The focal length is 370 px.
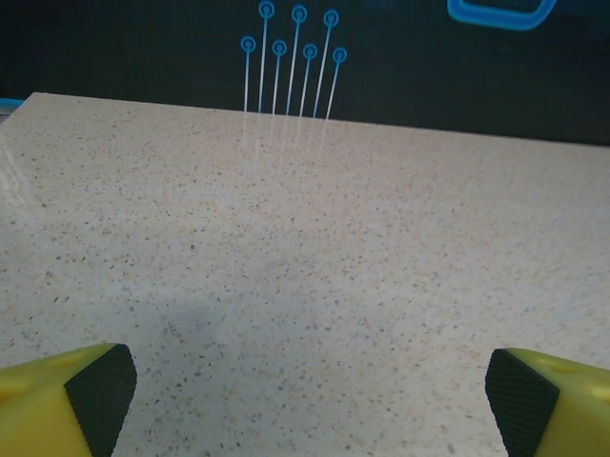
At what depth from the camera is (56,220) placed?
31.0cm

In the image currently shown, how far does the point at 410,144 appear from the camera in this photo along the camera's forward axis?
0.49m

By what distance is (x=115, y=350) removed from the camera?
85mm

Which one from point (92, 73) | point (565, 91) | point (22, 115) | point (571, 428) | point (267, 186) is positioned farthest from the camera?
point (565, 91)

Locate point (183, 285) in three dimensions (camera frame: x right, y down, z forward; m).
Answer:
(-0.092, 0.044, 0.282)

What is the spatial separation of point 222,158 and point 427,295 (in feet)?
0.84

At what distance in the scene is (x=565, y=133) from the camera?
559 mm

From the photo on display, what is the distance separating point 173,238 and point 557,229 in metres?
0.40

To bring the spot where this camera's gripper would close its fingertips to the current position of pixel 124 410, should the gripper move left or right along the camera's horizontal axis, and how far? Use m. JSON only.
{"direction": "left", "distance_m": 0.045}

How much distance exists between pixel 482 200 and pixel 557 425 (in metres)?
0.39

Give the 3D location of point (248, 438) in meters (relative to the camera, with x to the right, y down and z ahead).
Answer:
(-0.033, 0.122, 0.213)

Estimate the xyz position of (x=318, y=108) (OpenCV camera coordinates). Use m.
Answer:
(0.019, -0.161, 0.498)

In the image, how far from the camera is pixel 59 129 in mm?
406

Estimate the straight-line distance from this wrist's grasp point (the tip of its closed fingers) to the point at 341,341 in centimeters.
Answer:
18.2

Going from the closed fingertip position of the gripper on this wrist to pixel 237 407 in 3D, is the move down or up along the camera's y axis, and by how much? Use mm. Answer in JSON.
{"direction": "down", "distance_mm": 75}

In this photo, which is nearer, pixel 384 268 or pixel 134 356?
pixel 134 356

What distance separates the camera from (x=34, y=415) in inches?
2.41

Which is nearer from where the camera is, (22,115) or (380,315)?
(380,315)

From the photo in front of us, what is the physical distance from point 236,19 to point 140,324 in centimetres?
34.7

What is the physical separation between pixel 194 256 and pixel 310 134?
0.791 ft

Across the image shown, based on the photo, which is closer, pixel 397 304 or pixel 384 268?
pixel 397 304

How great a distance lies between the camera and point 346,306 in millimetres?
290

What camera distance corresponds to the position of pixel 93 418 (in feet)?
0.25

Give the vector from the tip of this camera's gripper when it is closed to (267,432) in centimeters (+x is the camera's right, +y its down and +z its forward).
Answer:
(-2.3, 8.6, 12.3)

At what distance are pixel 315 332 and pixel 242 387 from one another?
0.210 feet

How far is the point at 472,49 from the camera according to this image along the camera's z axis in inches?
18.22

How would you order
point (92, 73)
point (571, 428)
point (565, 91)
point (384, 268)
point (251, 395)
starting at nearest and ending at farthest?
point (571, 428) → point (251, 395) → point (384, 268) → point (92, 73) → point (565, 91)
